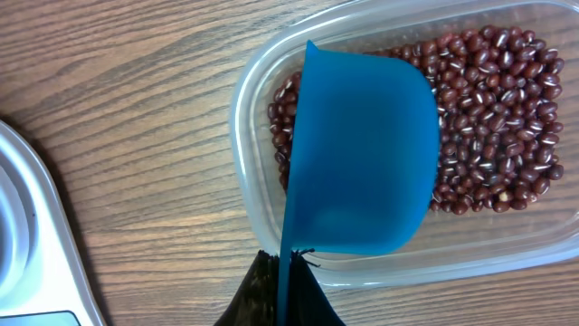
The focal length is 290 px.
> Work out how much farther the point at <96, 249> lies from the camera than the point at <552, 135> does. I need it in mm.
88 millimetres
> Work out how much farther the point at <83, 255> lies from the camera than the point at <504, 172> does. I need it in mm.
84 millimetres
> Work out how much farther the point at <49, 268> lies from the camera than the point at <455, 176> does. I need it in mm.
52 millimetres
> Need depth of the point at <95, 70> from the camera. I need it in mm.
192 millimetres
